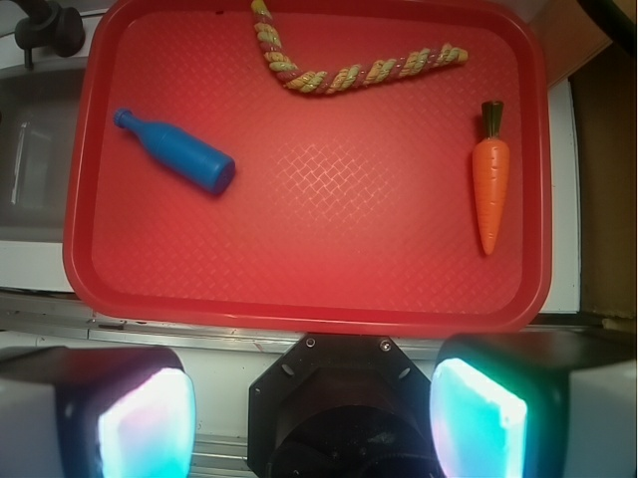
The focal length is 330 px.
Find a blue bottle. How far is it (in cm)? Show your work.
Location: (176, 153)
Edge pixels: (163, 164), (182, 130)
Size in the image = sqrt((182 - 163)**2 + (164 - 130)**2) = 39 px
Real size ~ 3.3 cm
Distance = focal length * real size / size in the image = 330 * 3.3 / 39 = 27.9 cm
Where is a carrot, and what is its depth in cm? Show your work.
Location: (490, 188)
Edge pixels: (490, 102), (490, 253)
Size in the image = 253 - 102 = 151 px
Real size ~ 13.3 cm
Distance = focal length * real size / size in the image = 330 * 13.3 / 151 = 29.1 cm
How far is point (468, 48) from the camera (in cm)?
29.9
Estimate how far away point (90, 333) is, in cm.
29.2
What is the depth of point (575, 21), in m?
0.239
